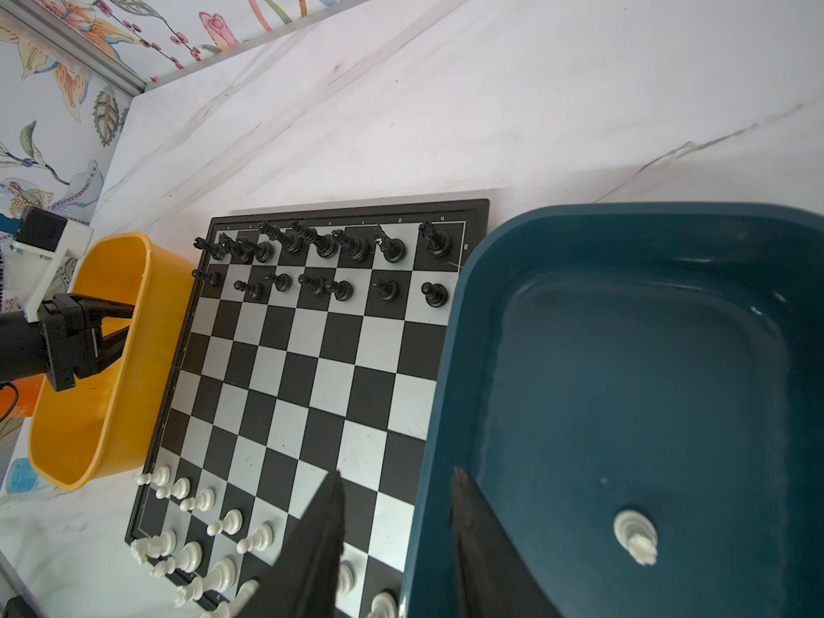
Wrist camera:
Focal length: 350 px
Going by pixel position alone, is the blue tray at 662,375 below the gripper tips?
No.
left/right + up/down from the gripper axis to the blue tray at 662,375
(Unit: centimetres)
It's 14.9 centimetres right and 3.5 centimetres down in the gripper's frame.
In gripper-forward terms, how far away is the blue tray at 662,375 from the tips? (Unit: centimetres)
8.6 centimetres or so.
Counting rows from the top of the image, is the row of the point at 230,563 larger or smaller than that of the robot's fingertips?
The row number is larger for the point at 230,563.
